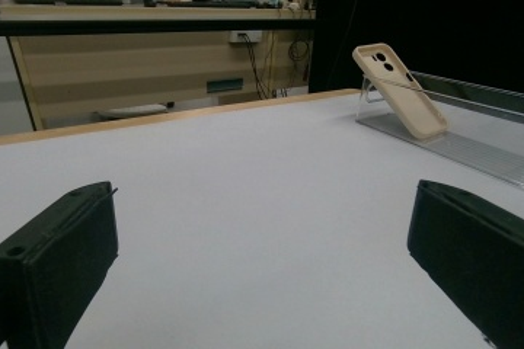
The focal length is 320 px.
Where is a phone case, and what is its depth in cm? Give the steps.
Location: (399, 90)
Edges: (364, 45), (434, 136)
Size in the image = √((434 - 364)² + (136 - 45)²) = 115 px
Actual size ≈ 17.1 cm
Depth = focal length × actual size / size in the image = 320 × 17.1 / 115 = 47.6 cm
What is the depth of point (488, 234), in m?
0.070
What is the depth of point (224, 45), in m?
1.566
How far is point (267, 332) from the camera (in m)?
0.180
